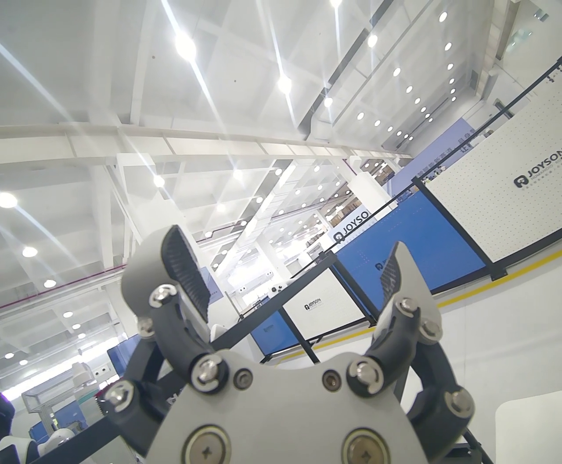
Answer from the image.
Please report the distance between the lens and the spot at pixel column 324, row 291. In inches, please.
120.2 in from the camera.
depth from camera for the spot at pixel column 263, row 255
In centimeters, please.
Roughly 1159.6 cm.
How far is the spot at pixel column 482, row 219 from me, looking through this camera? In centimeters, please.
Roughly 181.6 cm.
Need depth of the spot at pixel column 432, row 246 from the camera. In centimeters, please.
Roughly 212.7 cm from the viewpoint.
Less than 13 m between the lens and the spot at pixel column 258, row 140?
Yes
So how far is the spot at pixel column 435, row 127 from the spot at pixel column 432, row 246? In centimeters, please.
Looks like 1324.6 cm.
